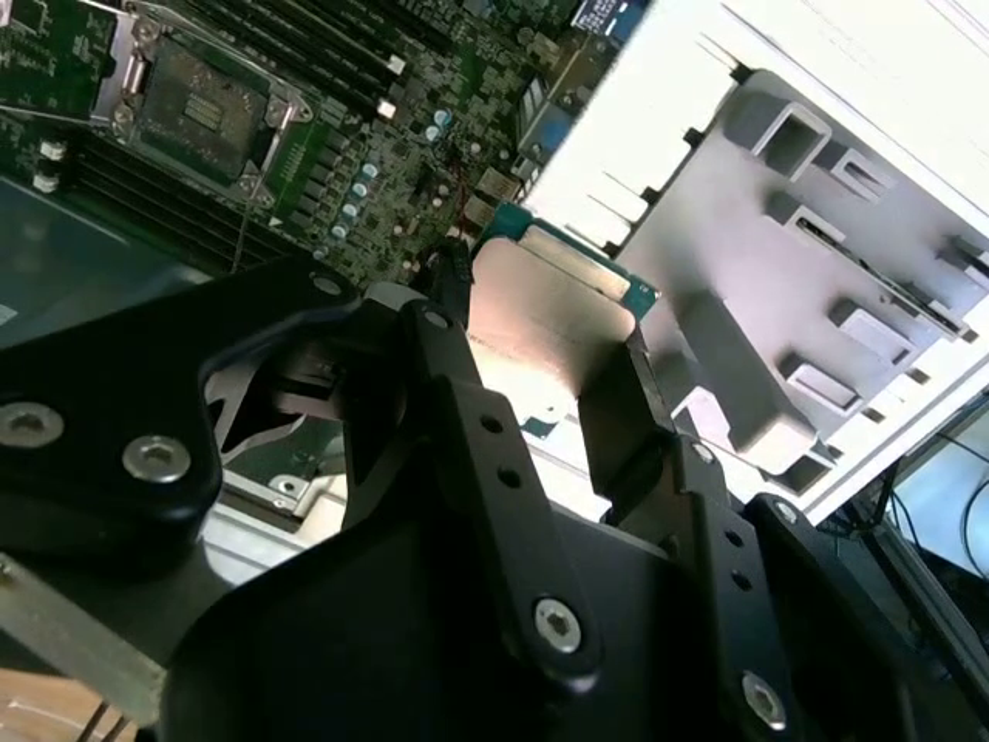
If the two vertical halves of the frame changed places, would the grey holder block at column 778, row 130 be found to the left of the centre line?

yes

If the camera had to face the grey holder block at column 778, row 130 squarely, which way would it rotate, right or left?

right

